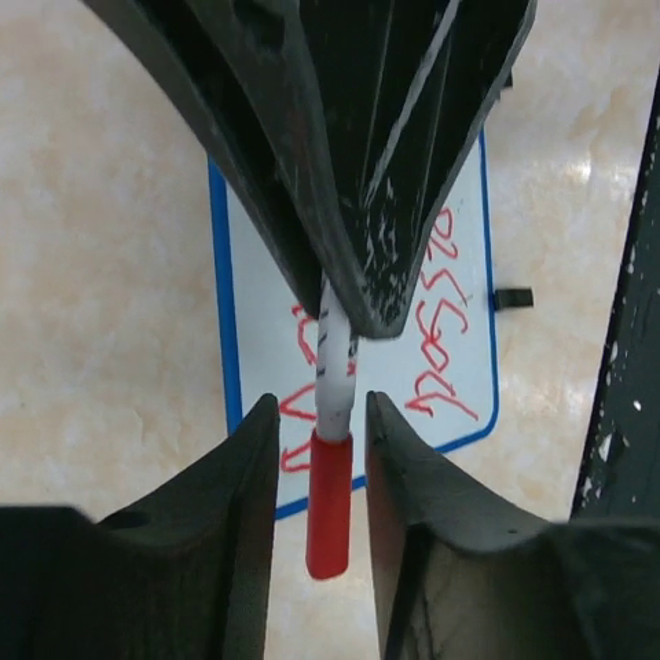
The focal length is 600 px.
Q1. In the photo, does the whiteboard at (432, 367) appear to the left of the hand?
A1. no

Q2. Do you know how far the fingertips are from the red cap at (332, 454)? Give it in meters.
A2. around 0.012 m

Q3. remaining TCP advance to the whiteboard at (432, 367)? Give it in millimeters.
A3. around 119 mm

